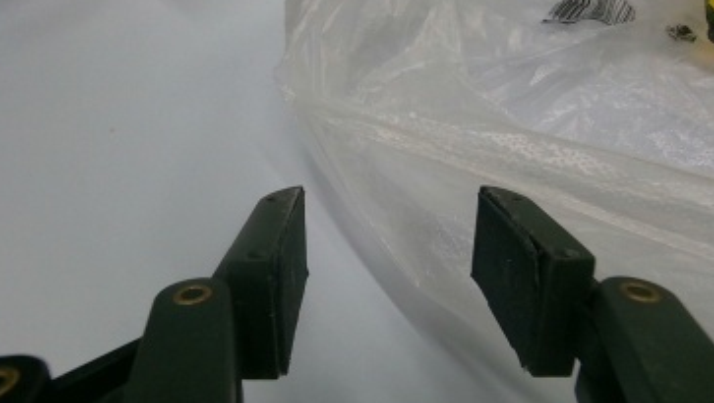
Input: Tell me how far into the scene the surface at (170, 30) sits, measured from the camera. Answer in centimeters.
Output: 24.2 centimeters.
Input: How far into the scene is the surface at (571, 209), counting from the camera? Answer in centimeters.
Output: 14.5 centimeters.
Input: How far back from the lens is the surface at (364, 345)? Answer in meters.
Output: 0.136 meters.
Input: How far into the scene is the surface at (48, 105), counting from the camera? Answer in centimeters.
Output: 22.7 centimeters.
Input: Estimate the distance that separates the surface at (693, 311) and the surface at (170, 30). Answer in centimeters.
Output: 26.9 centimeters.
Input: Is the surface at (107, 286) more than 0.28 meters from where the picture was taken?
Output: No.
